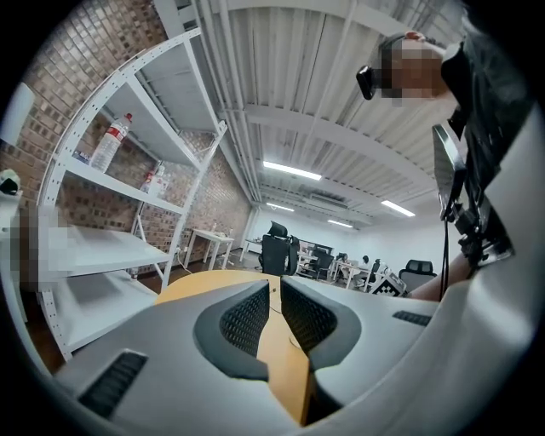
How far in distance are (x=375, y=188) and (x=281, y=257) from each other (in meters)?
3.048

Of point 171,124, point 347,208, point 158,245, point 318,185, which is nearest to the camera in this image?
point 171,124

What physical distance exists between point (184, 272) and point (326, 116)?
10.608 ft

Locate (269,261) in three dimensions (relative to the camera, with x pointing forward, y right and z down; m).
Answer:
(1.392, -0.047, 0.481)

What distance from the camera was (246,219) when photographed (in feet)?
16.626

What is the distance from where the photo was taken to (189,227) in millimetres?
1894

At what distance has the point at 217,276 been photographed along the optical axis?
581 mm

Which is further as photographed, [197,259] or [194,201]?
[197,259]

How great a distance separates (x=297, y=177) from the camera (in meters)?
3.302

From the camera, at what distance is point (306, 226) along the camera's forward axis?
14.042 ft

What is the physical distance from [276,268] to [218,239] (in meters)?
1.102

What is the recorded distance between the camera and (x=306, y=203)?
4220 mm

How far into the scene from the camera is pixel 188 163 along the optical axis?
0.909m

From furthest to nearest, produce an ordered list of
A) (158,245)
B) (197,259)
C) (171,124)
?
(197,259) → (158,245) → (171,124)

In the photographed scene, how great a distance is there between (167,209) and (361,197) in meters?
4.035

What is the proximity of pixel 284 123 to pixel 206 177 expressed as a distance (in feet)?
4.975

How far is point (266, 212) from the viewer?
14.674ft

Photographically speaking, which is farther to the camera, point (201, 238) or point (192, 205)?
point (201, 238)

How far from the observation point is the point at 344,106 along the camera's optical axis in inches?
49.92

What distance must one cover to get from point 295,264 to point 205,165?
6.194 ft

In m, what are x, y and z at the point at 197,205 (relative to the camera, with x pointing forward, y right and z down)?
(1.990, -1.283, -0.211)

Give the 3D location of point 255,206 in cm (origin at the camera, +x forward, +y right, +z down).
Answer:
(453.9, -63.8, -41.4)
